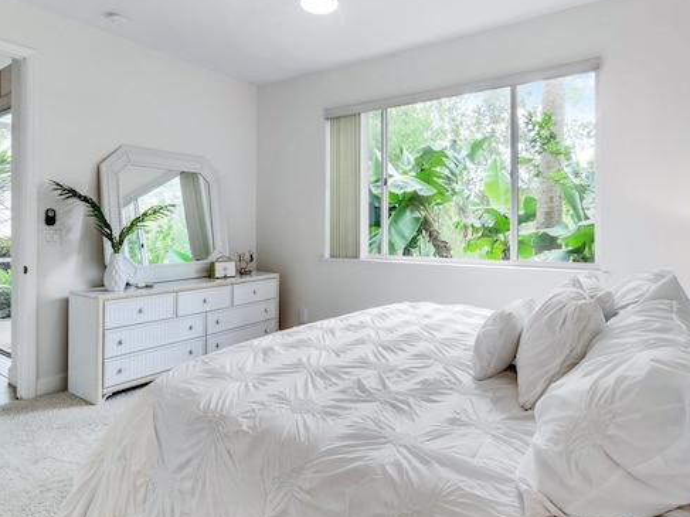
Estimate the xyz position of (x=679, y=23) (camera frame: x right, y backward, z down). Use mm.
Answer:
(2021, -2456, -1421)

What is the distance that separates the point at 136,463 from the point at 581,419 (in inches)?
53.2

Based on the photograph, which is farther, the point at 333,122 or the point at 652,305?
the point at 333,122

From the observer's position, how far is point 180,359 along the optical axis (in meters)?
3.39

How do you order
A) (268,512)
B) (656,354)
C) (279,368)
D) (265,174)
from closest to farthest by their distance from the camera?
(656,354) → (268,512) → (279,368) → (265,174)

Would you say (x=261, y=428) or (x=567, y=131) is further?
(x=567, y=131)

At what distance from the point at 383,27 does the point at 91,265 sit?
287cm

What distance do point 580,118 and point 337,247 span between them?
7.32 feet

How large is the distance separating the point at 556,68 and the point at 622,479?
2.87 meters

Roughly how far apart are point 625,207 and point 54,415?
386 centimetres

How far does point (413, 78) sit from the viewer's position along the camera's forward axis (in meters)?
3.51

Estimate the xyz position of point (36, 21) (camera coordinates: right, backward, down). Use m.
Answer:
(-2.13, -2.99, -1.64)

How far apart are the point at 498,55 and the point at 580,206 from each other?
127 centimetres

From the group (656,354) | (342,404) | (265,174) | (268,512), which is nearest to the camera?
(656,354)

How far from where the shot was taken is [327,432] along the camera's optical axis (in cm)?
110

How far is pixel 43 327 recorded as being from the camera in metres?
3.12

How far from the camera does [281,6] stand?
2.85 metres

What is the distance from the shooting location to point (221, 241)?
4102 mm

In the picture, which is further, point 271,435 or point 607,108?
point 607,108

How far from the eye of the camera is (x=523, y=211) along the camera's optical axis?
3.18 m

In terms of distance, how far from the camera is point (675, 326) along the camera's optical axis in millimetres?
1071

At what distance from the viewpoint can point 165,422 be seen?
1.39m

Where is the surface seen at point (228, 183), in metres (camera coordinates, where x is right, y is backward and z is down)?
(-1.16, -4.32, -0.76)
